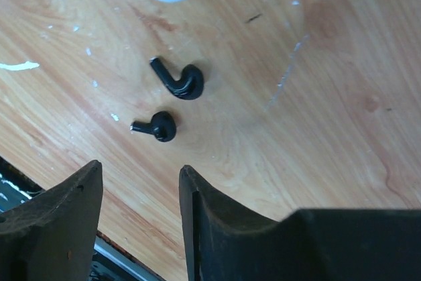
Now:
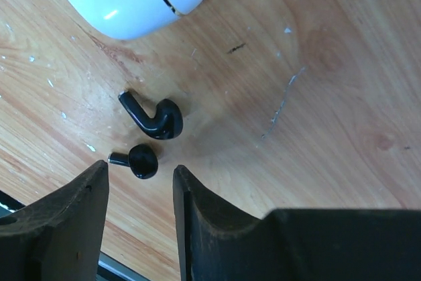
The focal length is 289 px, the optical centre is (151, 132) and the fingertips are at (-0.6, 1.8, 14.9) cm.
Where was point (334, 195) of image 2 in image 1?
[329, 160]
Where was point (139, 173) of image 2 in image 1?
[160, 136]
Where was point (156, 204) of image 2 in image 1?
[167, 177]
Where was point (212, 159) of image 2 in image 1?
[224, 125]
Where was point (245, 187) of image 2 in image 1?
[251, 154]
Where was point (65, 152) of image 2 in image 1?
[89, 122]
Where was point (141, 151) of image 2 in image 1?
[162, 117]
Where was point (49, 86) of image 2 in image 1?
[86, 55]
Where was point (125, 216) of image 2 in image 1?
[135, 192]
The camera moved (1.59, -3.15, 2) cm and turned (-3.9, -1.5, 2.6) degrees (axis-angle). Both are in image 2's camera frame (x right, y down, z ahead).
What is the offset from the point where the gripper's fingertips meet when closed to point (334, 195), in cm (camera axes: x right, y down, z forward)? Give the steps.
Same point in image 1: (329, 160)
Lens distortion: small
With the camera's turn undone = (329, 160) rotated by (3.9, 1.5, -2.6) degrees = (340, 132)
Shift in y = 132 − 195 = -63 px
Pixels from centre = 132 − 132 = 0 px
Depth = (focal length × move down − pixels from centre × move ahead) / shift = (289 × (-3.15) − 0 × 2) / (-63) = (-910.35 − 0) / (-63) = -910.35 / (-63) = 14.5 cm
Right of the camera = (x − centre x) × depth / focal length = (334 − 151) × 14.5 / 289 = 9.2 cm
Down from the camera = (y − centre y) × depth / focal length = (195 − 132) × 14.5 / 289 = 3.2 cm
From the fingertips = (right, down, depth) − fingertips = (9.2, 3.2, 14.5) − (-0.6, 1.8, 14.9) = (9.8, 1.4, -0.4) cm
Between the fingers? no
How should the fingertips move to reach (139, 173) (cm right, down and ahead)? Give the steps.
Same point in image 1: (160, 136)
Lens distortion: small
With the camera's turn undone = (160, 136) rotated by (3.9, 1.5, -2.6) degrees = (167, 116)
Shift in y = 116 − 173 = -57 px
Pixels from centre = 116 − 132 = -16 px
Depth = (focal length × move down − pixels from centre × move ahead) / shift = (289 × (-3.15) − (-16) × 2) / (-57) = (-910.35 − (-32)) / (-57) = -878.35 / (-57) = 15.4 cm
Right of the camera = (x − centre x) × depth / focal length = (139 − 151) × 15.4 / 289 = -0.6 cm
Down from the camera = (y − centre y) × depth / focal length = (173 − 132) × 15.4 / 289 = 2.2 cm
From the fingertips = (right, down, depth) − fingertips = (-0.6, 2.2, 15.4) − (-0.6, 1.8, 14.9) = (0.0, 0.4, 0.5) cm
Between the fingers? yes
